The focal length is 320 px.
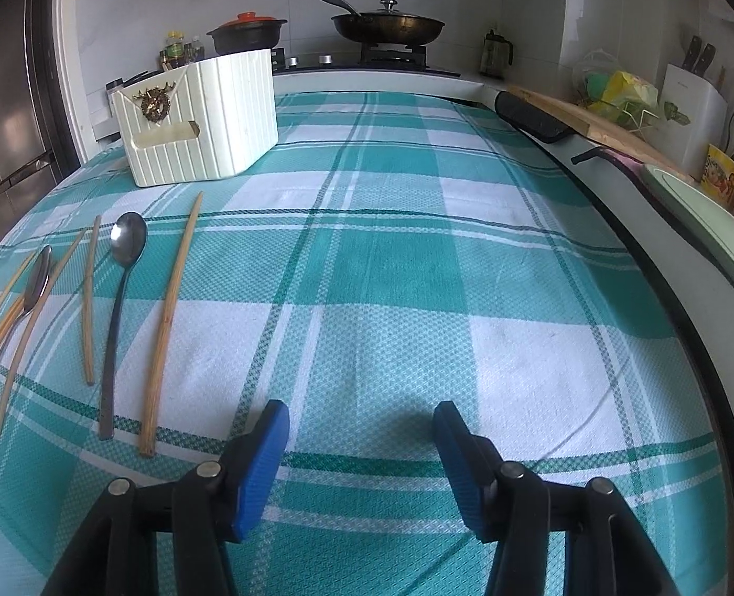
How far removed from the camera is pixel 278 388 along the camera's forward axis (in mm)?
128

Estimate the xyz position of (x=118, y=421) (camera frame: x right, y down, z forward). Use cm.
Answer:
(-11.6, 5.5, 10.9)

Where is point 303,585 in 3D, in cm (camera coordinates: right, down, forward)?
(-2.0, 9.3, 7.2)

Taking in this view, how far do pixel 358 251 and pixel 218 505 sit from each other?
15.8cm

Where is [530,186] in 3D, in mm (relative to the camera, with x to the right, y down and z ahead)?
(164, -115, 283)

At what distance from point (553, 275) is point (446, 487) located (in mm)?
150

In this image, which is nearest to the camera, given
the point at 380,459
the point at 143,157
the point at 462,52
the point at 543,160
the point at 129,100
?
the point at 380,459

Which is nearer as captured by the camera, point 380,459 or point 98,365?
point 380,459

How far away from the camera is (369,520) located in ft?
0.299

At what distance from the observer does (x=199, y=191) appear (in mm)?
265

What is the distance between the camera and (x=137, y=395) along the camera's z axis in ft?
0.392

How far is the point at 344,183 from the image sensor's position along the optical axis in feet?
0.862

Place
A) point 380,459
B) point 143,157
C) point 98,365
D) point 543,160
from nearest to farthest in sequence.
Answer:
point 380,459 < point 98,365 < point 143,157 < point 543,160

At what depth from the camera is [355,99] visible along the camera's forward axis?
0.544m

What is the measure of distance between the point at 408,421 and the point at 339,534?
5.1 centimetres

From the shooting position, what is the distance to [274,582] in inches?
2.84

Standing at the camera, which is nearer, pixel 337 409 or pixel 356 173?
pixel 337 409

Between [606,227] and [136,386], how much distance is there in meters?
0.379

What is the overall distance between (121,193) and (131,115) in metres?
0.102

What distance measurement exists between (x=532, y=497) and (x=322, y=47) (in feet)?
4.364

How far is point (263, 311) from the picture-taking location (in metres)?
0.158

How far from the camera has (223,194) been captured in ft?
0.845
